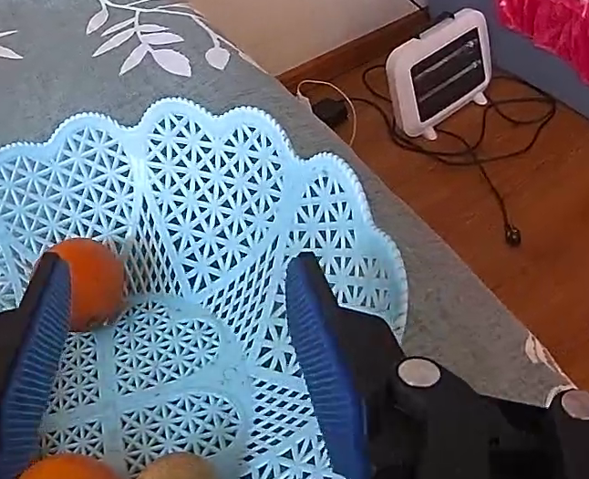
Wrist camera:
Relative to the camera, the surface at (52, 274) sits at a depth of 0.108 m.
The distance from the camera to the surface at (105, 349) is 0.211 m.
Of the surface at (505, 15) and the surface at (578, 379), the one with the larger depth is the surface at (505, 15).
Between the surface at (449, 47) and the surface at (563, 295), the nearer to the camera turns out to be the surface at (563, 295).
